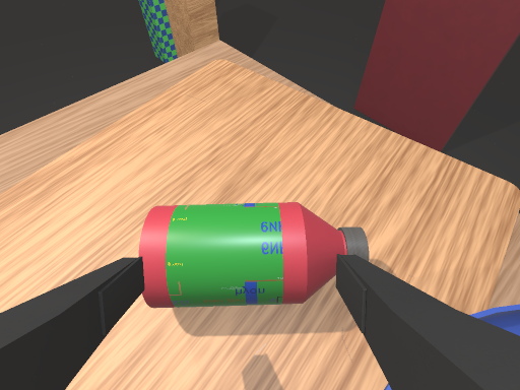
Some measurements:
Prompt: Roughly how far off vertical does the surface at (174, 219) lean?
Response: Approximately 76 deg

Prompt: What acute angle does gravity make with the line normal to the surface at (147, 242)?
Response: Approximately 12 deg

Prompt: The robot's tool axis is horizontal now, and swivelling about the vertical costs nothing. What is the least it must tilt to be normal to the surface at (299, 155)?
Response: Approximately 90 deg

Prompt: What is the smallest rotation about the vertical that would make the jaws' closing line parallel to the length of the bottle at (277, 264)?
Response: Approximately 1 deg

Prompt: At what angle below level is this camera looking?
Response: Approximately 54 deg

